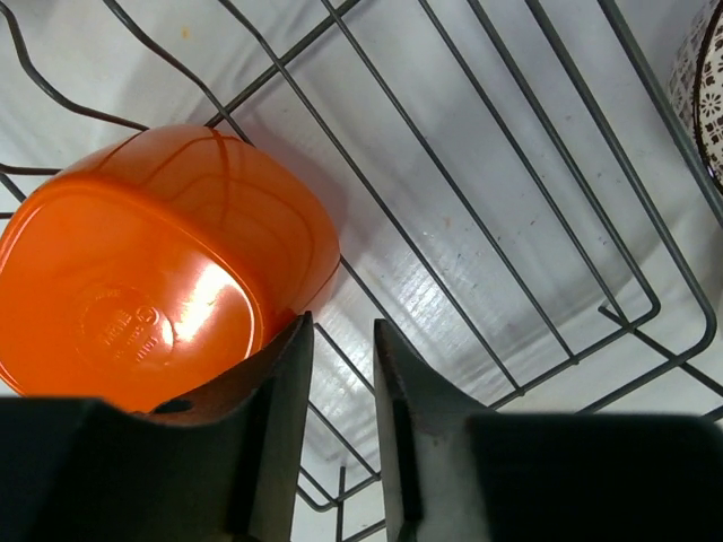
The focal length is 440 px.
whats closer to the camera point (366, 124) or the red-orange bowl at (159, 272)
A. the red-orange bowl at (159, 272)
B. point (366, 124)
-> A.
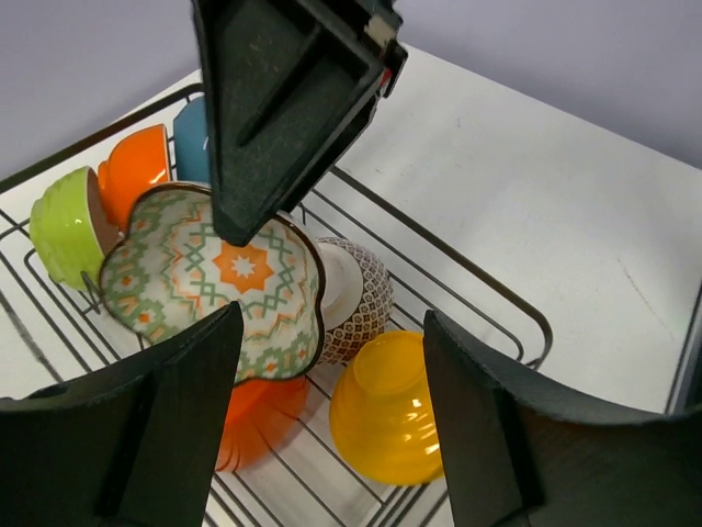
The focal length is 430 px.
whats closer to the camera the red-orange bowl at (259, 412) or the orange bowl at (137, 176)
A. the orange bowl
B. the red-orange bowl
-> B.
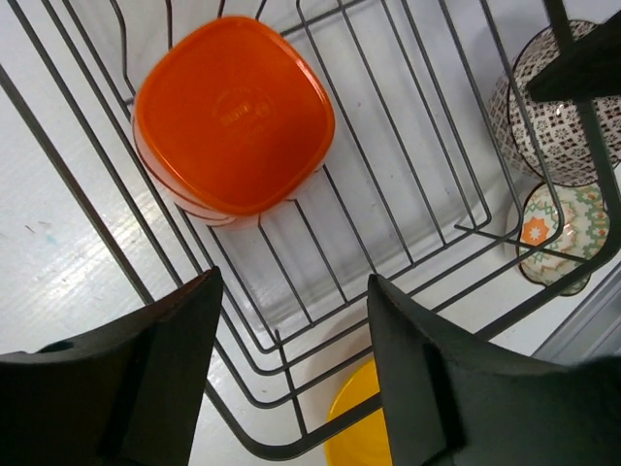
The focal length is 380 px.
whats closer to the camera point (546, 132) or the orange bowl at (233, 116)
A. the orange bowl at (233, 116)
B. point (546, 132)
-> A.
